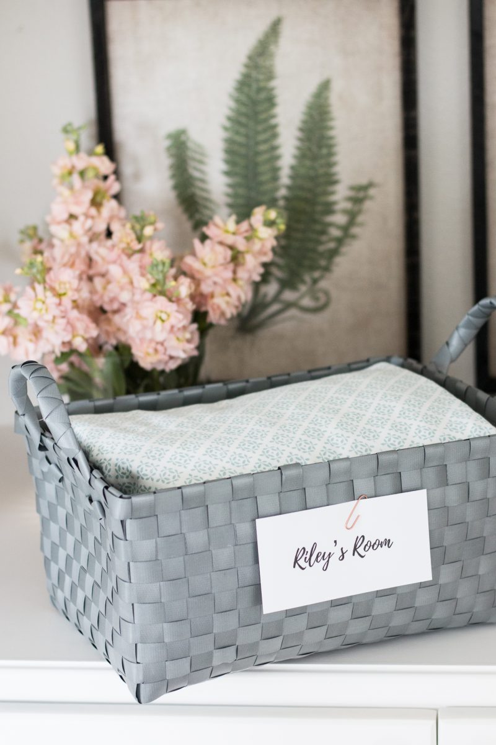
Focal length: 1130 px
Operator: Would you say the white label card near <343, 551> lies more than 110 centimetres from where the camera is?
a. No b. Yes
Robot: a.
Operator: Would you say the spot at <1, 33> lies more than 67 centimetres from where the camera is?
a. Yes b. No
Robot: a.
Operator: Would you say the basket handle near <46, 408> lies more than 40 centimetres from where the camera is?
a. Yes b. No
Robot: a.
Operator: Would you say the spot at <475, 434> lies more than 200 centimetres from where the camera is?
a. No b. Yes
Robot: a.
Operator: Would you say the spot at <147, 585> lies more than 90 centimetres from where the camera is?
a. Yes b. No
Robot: b.
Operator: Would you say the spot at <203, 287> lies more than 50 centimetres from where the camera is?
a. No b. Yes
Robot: b.
